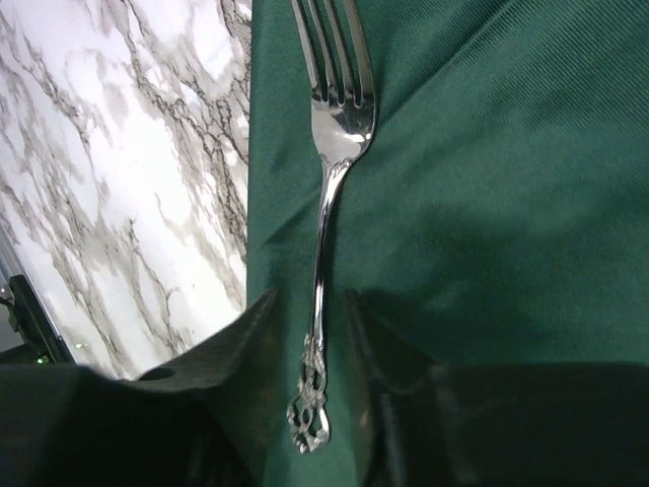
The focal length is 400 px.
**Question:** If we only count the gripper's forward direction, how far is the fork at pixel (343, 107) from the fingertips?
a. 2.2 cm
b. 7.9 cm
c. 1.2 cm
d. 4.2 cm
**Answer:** d

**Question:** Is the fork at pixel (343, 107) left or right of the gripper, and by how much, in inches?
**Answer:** 0.5 in to the right

